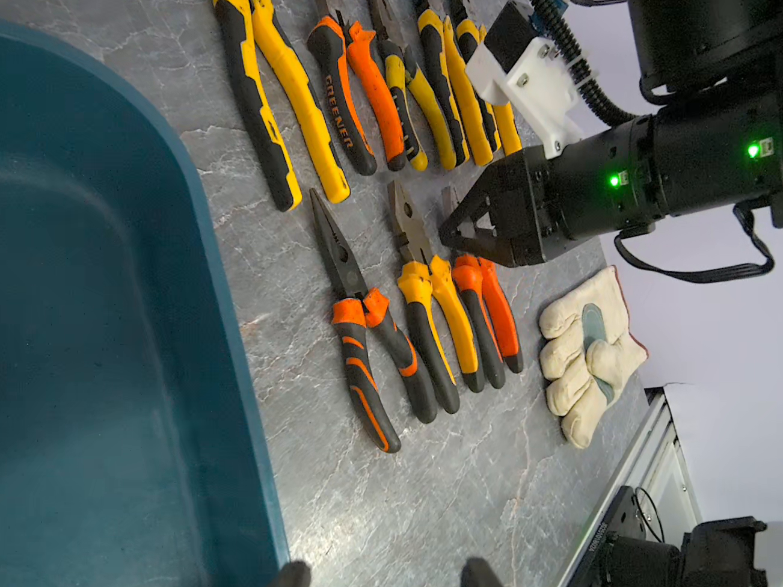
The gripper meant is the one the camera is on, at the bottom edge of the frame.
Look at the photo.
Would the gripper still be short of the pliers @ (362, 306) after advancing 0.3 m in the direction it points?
No
